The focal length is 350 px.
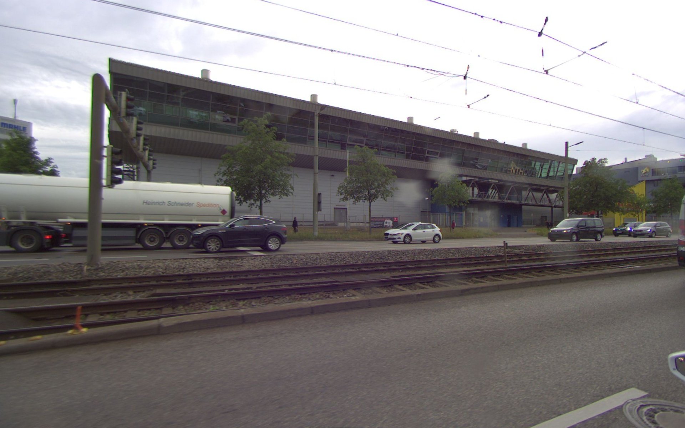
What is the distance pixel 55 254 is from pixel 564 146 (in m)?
52.3

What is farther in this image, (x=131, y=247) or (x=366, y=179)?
(x=366, y=179)

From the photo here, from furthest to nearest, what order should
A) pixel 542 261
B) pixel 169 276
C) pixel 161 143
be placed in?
pixel 161 143, pixel 542 261, pixel 169 276

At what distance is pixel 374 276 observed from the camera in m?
9.40

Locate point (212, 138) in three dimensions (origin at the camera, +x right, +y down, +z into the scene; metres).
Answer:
(-14.85, -8.41, 39.25)

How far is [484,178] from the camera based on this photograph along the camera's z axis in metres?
61.0

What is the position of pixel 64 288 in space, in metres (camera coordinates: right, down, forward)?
(-5.96, 1.47, 7.46)

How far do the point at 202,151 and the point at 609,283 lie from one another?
41.7m

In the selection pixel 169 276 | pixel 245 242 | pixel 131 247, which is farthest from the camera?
pixel 131 247

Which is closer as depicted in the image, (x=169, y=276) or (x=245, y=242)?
(x=169, y=276)

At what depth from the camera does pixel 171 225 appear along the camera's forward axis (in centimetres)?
1814

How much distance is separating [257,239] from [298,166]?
112 feet

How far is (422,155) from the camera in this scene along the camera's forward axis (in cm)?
5649

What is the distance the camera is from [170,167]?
40.6 metres

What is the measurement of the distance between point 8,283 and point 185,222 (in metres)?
10.0

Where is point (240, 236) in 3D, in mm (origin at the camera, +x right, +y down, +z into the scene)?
(-4722, 876, 15926)

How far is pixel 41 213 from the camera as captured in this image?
16.0 metres

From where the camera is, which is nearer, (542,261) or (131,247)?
(542,261)

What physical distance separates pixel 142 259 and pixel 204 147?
32.1 metres

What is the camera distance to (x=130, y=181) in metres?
17.5

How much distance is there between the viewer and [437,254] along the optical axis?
583 inches

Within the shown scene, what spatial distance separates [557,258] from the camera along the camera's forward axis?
13.6m

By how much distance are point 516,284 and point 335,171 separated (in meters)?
46.3
